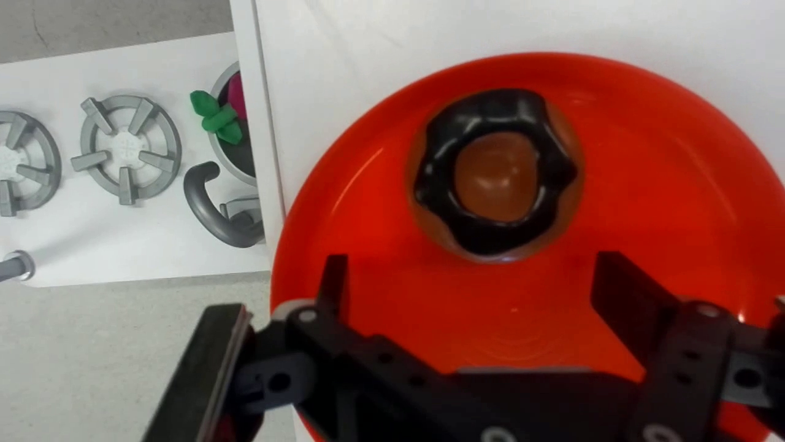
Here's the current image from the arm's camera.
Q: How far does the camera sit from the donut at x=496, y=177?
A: It's about 14.8 centimetres away.
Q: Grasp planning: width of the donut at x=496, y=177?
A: The donut at x=496, y=177: about 5.8 centimetres.
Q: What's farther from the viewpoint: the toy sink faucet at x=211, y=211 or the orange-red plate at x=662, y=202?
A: Probably the toy sink faucet.
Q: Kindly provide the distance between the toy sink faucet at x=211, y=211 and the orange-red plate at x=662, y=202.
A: Approximately 37.8 centimetres.
